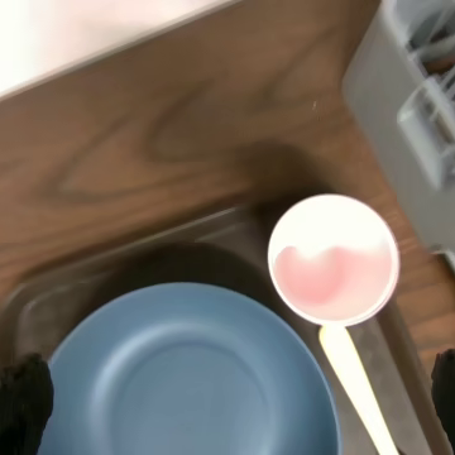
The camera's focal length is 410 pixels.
sideways move needed to align with the pink cup located at (334, 260)?
67 millimetres to the right
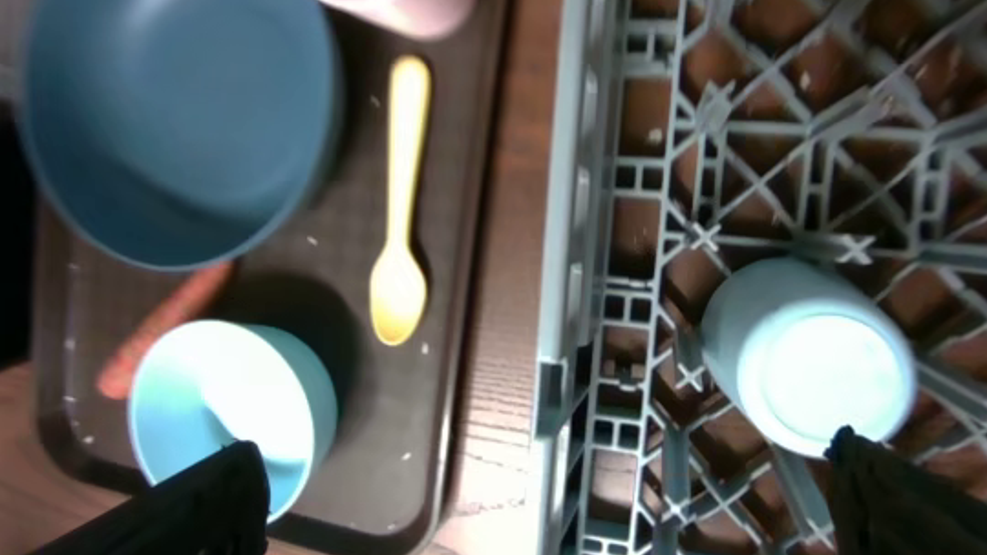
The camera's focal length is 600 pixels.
sideways move needed to align with the spoon located at (397, 276)?
80 millimetres to the left
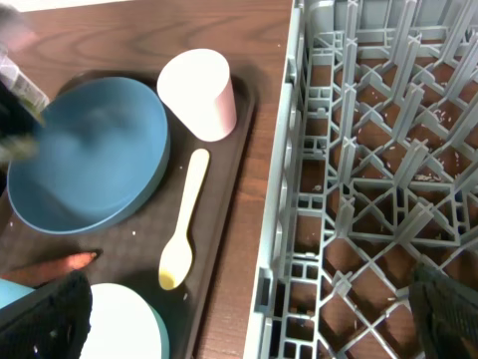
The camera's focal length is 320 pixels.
sideways move needed to align with the spoon located at (174, 264)?
72 millimetres to the left
